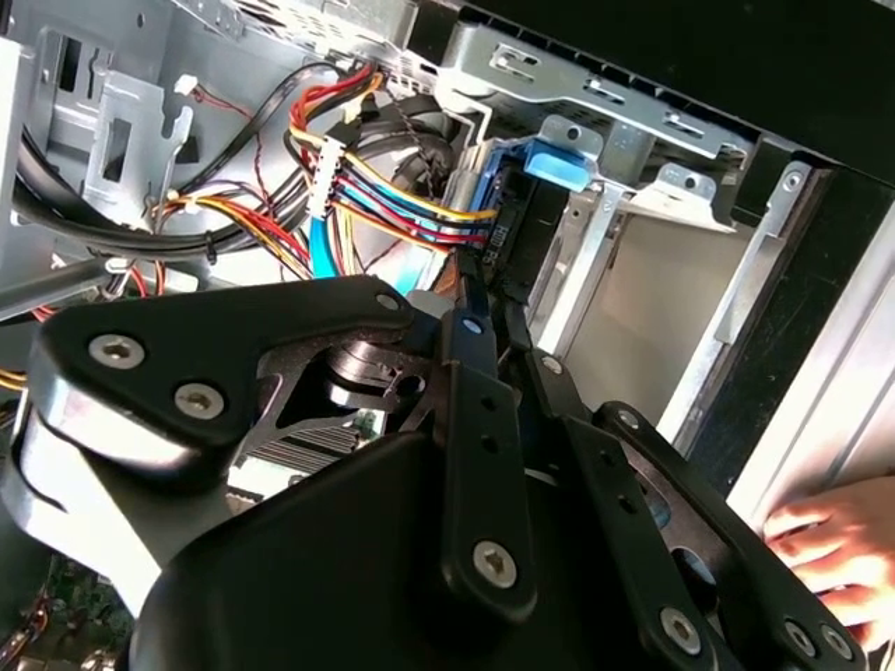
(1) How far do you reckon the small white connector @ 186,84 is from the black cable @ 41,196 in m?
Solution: 0.116 metres
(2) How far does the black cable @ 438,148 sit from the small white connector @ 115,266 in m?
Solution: 0.163 metres
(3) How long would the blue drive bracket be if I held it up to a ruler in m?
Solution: 0.018 metres
